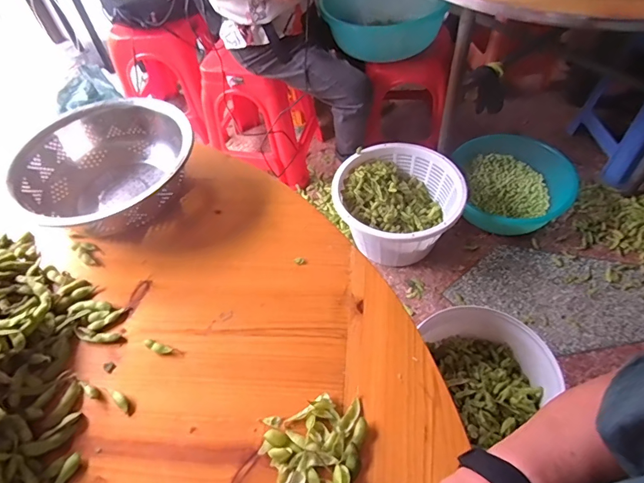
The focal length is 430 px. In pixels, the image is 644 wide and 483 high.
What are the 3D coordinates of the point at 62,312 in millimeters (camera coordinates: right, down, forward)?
(-302, 82, 499)

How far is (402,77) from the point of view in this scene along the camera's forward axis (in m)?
1.436

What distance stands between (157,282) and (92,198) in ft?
0.712

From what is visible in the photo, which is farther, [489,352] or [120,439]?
[489,352]

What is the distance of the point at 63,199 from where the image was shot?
612 millimetres

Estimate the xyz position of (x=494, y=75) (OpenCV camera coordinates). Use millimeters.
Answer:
(547, -526, 1343)

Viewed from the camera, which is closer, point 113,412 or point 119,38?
point 113,412

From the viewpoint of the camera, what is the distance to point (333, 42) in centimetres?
138.8

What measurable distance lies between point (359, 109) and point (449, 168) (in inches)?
13.60

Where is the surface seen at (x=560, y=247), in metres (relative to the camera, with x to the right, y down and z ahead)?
(0.840, 0.023, 1.490)

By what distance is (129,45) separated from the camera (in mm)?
1547

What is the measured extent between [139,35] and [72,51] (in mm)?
1136

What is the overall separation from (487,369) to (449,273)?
1.716 feet

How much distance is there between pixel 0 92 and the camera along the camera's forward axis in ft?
6.878

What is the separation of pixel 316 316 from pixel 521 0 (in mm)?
1149

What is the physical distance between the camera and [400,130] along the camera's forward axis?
6.450 feet

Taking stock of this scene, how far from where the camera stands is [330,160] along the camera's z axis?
174.5 cm

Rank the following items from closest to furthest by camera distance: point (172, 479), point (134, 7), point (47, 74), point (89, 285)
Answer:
point (172, 479)
point (89, 285)
point (134, 7)
point (47, 74)

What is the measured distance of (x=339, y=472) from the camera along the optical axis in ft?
1.218

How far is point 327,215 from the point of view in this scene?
62.34 inches

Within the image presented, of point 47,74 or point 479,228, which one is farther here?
point 47,74

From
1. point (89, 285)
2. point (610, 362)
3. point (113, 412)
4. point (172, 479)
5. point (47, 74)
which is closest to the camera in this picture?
point (172, 479)

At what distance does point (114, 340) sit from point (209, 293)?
112mm
